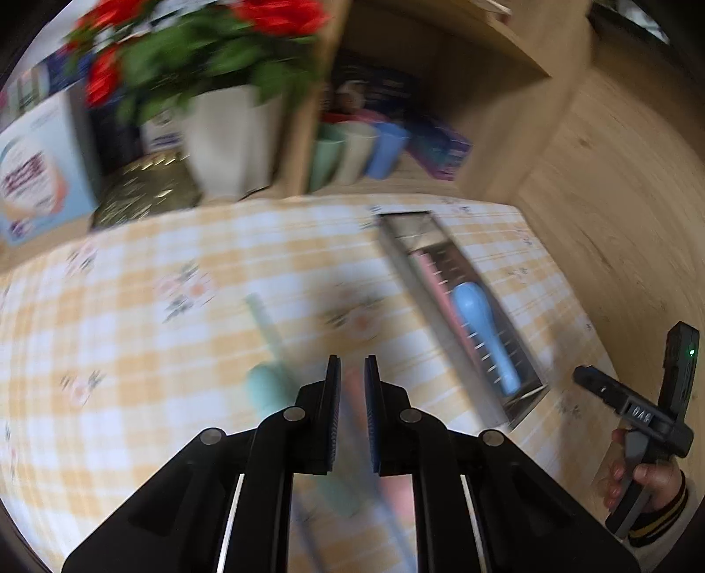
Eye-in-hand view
> Give the 3D distance separating pixel (322, 417) and pixel (297, 420). (Unit: cm) Digits only.
0.8
> Order pixel (421, 150) and pixel (344, 495) by distance to the camera: which is closest?
pixel (344, 495)
> distance from pixel (165, 94) to pixel (405, 124) (cm)? Digits only.
59.8
> How much larger is the depth of pixel (165, 94) than that of pixel (322, 417) (cm)? Digits only.
9.6
> nearer the camera? pixel (405, 124) or pixel (249, 370)
pixel (249, 370)
> Pixel (297, 420) is less than 13 centimetres from camera, true?
yes
